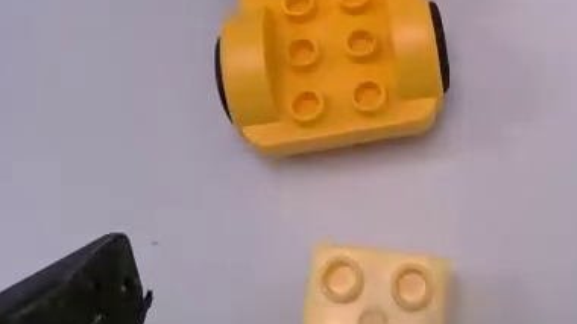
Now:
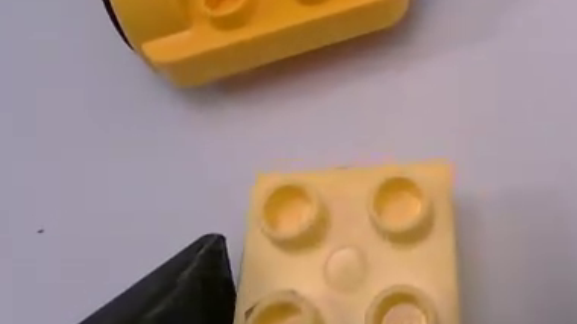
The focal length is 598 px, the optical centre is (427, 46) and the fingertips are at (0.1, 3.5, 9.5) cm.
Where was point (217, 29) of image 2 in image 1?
[298, 126]
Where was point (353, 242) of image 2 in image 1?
[378, 305]
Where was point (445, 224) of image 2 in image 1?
[439, 303]
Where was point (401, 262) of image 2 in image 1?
out of view
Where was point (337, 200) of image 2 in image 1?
[371, 273]
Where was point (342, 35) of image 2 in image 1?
[385, 136]
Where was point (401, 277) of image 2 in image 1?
out of view
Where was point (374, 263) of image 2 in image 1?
[391, 322]
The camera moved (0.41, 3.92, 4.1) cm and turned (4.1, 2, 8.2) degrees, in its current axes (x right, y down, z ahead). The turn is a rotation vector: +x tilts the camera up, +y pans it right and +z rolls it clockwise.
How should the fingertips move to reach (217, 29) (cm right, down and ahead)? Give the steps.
In image 1: (298, 126)
Lens distortion: small
With the camera's turn undone = (298, 126) rotated by (-4.1, -2, -8.2) degrees = (290, 190)
Disparity in y = 190 − 29 = 161 px
Pixels from centre = 190 − 46 = 144 px
Depth = (focal length × move down − pixels from centre × move ahead) / disparity = (598 × 3.92 − 144 × 4.1) / 161 = (2344.16 − 590.4) / 161 = 1753.76 / 161 = 10.9 cm
Right of the camera = (x − centre x) × depth / focal length = (217 − 427) × 10.9 / 598 = -3.8 cm
Down from the camera = (y − centre y) × depth / focal length = (29 − 46) × 10.9 / 598 = -0.3 cm
Offset = (right, down, depth) − fingertips = (-3.8, -0.3, 10.9) − (0.1, 3.5, 9.5) = (-3.9, -3.8, 1.4) cm
Between the fingers? no
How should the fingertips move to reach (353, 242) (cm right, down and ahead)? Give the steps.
In image 1: (378, 305)
Lens distortion: small
With the camera's turn undone = (378, 305) rotated by (-4.1, -2, -8.2) degrees = (397, 364)
Disparity in y = 364 − 242 = 122 px
Pixels from centre = 364 − 46 = 318 px
Depth = (focal length × move down − pixels from centre × move ahead) / disparity = (598 × 3.92 − 318 × 4.1) / 122 = (2344.16 − 1303.8) / 122 = 1040.36 / 122 = 8.5 cm
Right of the camera = (x − centre x) × depth / focal length = (353 − 427) × 8.5 / 598 = -1.1 cm
Down from the camera = (y − centre y) × depth / focal length = (242 − 46) × 8.5 / 598 = 2.8 cm
Offset = (right, down, depth) − fingertips = (-1.1, 2.8, 8.5) − (0.1, 3.5, 9.5) = (-1.2, -0.7, -1.0) cm
Between the fingers? maybe
